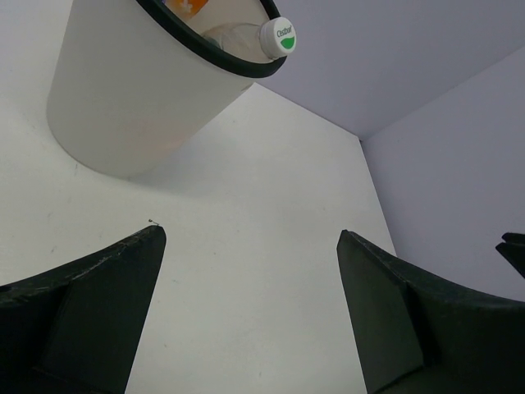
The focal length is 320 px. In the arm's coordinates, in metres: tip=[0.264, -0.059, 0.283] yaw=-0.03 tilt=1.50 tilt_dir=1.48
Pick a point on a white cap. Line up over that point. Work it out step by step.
White cap: pixel (277, 37)
Going straight down, the gripper lands at: (76, 331)
Gap right in the picture ≈ 0.025 m
Gap up in the picture ≈ 0.204 m
Picture right, in the arm's axes = (cos(yaw), sin(yaw)) = (cos(-0.03), sin(-0.03)) = (1.000, -0.030)
Picture up, in the arm's axes = (-sin(yaw), cos(yaw)) = (0.030, 1.000)
Move = gap right × picture right + gap up × picture up = 0.025 × (1.000, -0.030) + 0.204 × (0.030, 1.000) = (0.031, 0.203) m
Goal = tip + move = (0.264, -0.059) + (0.031, 0.203) = (0.295, 0.144) m
Length of the move = √(0.031² + 0.203²) = 0.205 m
Lined up to begin with (within 0.02 m)? 0.205 ≥ 0.02, so no
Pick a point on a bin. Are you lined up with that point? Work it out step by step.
Bin: pixel (141, 82)
Going straight down, the gripper lands at: (76, 331)
Gap right in the picture ≈ -0.050 m (measured parallel to the ground, though from here the point appears right of the landing spot)
Gap up in the picture ≈ 0.168 m
Picture right, in the arm's axes = (cos(yaw), sin(yaw)) = (cos(-0.03), sin(-0.03)) = (1.000, -0.030)
Picture up, in the arm's axes = (-sin(yaw), cos(yaw)) = (0.030, 1.000)
Move = gap right × picture right + gap up × picture up = -0.050 × (1.000, -0.030) + 0.168 × (0.030, 1.000) = (-0.045, 0.170) m
Goal = tip + move = (0.264, -0.059) + (-0.045, 0.170) = (0.219, 0.111) m
Length of the move = √((-0.045)² + 0.170²) = 0.176 m
Lined up (within 0.02 m)? 0.176 ≥ 0.02, so no
